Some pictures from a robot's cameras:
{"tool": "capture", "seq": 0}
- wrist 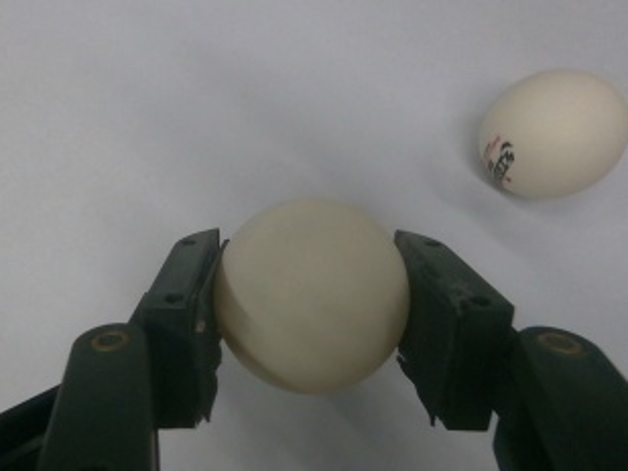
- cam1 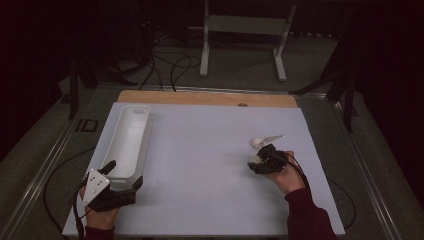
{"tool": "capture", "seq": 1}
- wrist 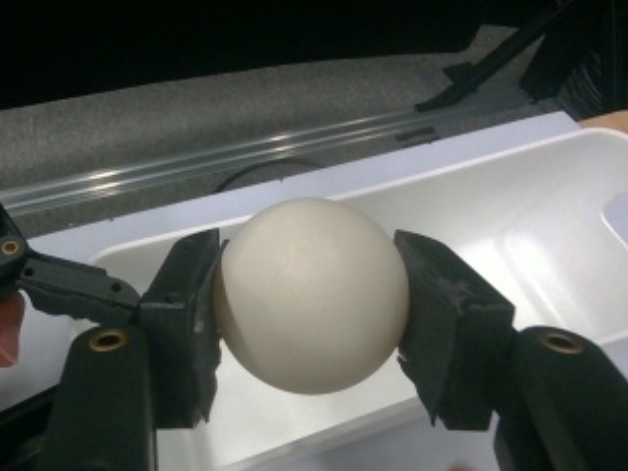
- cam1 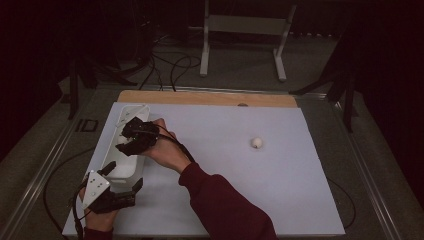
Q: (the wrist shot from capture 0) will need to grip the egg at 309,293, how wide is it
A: ~37 millimetres
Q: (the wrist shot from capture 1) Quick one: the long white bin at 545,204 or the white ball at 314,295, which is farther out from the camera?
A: The long white bin
